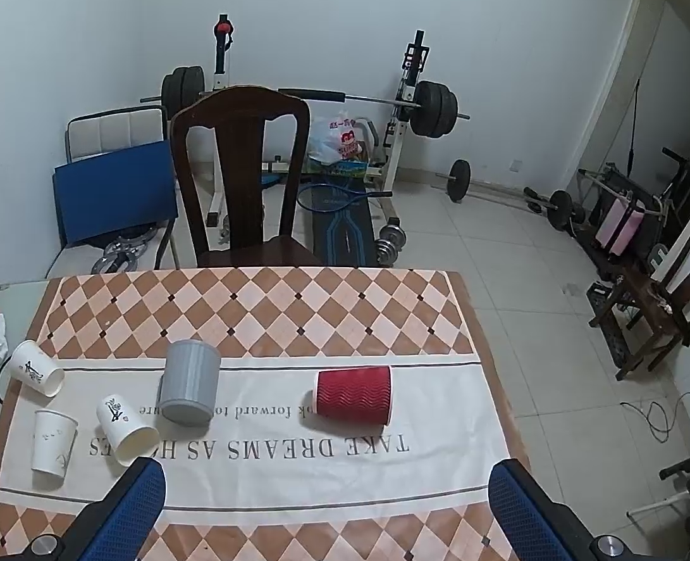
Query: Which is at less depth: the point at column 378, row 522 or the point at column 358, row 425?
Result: point at column 378, row 522
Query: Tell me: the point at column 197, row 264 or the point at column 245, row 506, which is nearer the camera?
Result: point at column 245, row 506
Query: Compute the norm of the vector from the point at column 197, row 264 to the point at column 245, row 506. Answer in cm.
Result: 85.1
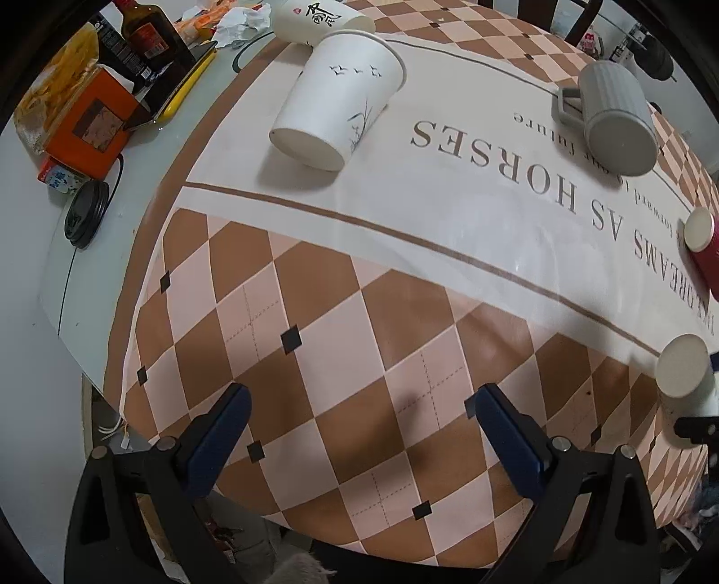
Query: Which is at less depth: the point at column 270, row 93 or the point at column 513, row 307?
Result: point at column 513, row 307
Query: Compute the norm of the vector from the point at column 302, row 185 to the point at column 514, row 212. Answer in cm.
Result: 15.5
